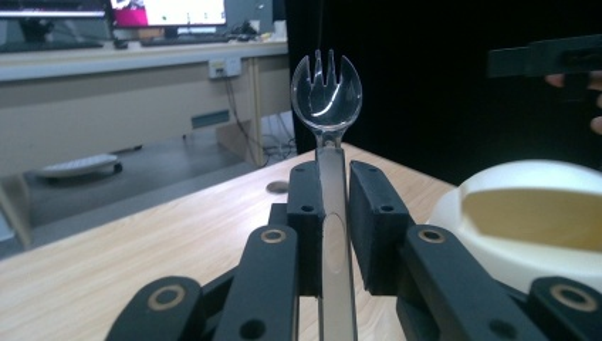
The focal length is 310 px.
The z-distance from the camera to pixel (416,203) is 20.8 inches.
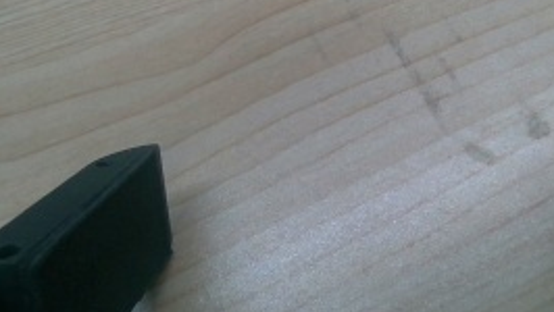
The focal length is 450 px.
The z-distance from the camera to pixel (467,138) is 4.2 inches.
